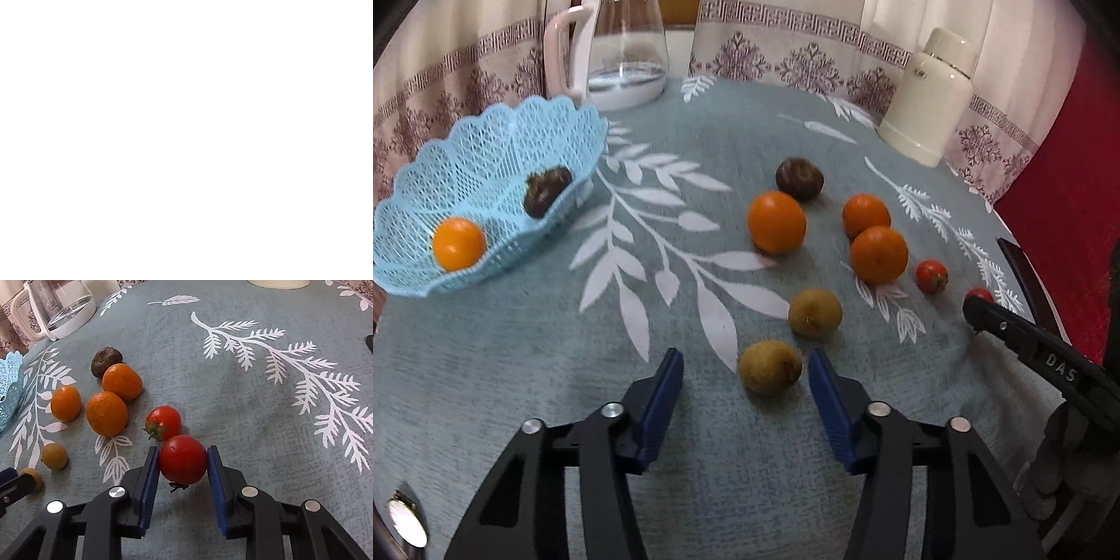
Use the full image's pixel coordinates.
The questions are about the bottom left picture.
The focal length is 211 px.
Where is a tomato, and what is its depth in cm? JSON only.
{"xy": [182, 459], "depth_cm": 10.7}
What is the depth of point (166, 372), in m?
0.217
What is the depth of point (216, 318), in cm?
26.0
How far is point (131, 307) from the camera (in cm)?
38.3
